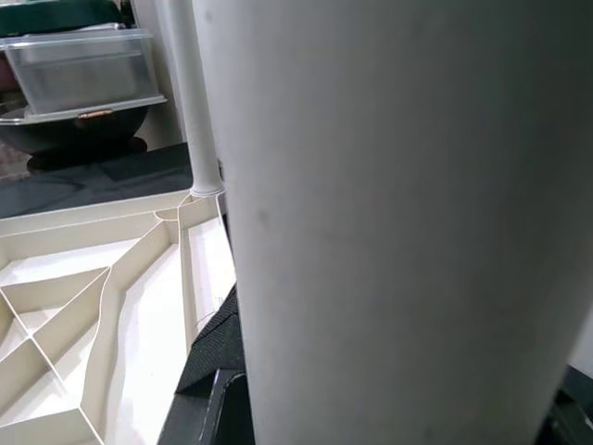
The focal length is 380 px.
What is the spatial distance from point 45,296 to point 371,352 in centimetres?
40.1

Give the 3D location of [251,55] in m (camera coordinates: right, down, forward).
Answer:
(-0.006, -0.018, 0.041)

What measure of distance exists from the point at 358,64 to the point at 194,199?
1.546 feet

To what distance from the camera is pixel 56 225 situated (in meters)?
0.45

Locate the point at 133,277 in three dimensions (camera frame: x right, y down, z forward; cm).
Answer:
(-17.5, 6.2, 38.8)

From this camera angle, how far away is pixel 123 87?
0.73m

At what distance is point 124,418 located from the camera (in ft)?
0.84

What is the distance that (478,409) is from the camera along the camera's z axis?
0.183 feet

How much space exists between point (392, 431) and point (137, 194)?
0.59 metres

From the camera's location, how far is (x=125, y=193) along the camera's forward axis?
58.9 cm

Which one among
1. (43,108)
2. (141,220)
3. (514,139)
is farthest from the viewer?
(43,108)

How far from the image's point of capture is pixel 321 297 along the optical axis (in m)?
0.05

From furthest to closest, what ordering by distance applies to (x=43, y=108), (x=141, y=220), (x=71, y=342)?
(x=43, y=108) > (x=141, y=220) > (x=71, y=342)

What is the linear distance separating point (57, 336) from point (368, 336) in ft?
1.11

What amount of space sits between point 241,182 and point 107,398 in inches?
11.31

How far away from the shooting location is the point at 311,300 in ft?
0.17

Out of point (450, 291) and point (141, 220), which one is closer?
point (450, 291)

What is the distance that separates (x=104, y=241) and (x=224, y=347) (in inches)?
17.48

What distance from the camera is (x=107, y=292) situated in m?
0.34

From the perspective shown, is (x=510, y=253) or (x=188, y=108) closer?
(x=510, y=253)

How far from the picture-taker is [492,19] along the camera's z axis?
0.118ft

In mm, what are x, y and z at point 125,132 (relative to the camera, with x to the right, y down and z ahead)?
(-371, -182, 783)

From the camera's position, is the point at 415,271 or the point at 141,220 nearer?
the point at 415,271
